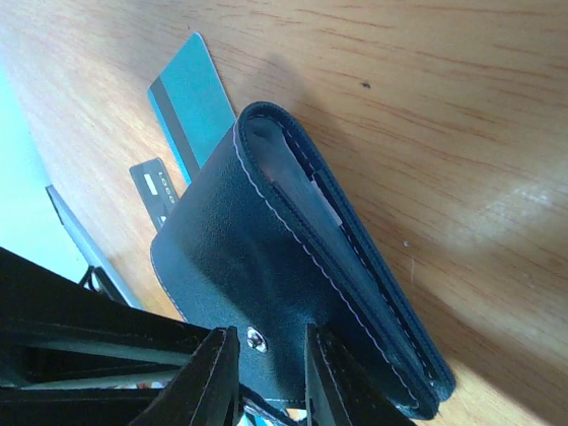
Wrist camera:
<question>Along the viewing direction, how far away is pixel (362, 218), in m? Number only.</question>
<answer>0.088</answer>
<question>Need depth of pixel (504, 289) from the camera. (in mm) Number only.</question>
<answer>68</answer>
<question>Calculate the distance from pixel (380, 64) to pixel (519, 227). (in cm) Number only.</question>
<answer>3.4</answer>
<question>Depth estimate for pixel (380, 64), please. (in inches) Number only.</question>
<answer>2.6</answer>
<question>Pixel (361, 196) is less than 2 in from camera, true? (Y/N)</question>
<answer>N</answer>
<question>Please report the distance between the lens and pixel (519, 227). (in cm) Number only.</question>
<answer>6.2</answer>
